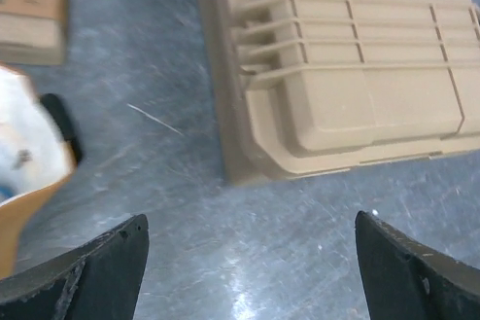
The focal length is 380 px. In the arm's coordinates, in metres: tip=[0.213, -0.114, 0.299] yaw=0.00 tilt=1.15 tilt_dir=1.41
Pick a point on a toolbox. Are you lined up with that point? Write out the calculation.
Toolbox: at (367, 87)
Going straight down, the gripper lands at: (166, 258)
Gap right in the picture ≈ 0.114 m
Gap up in the picture ≈ 0.115 m
Picture right, in the arm's axes = (cos(yaw), sin(yaw)) = (cos(0.00), sin(0.00)) = (1.000, 0.000)
Picture up, in the arm's axes = (-sin(yaw), cos(yaw)) = (0.000, 1.000)
Move = gap right × picture right + gap up × picture up = 0.114 × (1.000, 0.000) + 0.115 × (0.000, 1.000) = (0.114, 0.115) m
Target = tip + move = (0.213, -0.114) + (0.114, 0.115) = (0.327, 0.001) m
Distance to move = √(0.114² + 0.115²) = 0.162 m
Lined up (within 0.02 m)? 0.162 ≥ 0.02, so no
